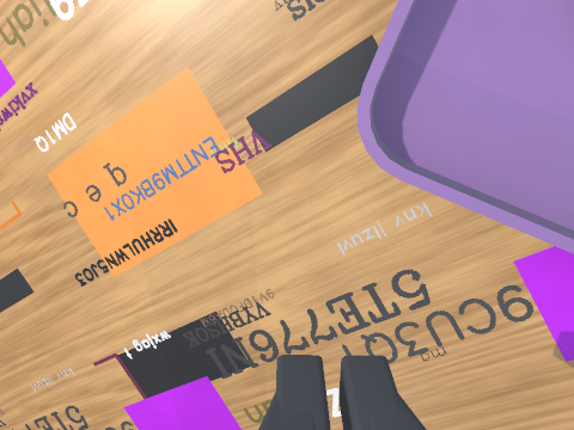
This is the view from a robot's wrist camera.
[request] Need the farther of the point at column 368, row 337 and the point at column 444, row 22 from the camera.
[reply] the point at column 368, row 337
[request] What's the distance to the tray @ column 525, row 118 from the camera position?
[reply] about 19.6 cm
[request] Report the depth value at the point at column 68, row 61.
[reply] about 24.9 cm
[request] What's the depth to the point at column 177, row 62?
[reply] about 23.2 cm
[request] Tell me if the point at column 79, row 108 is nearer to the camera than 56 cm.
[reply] yes
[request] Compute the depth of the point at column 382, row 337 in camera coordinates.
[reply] about 25.0 cm
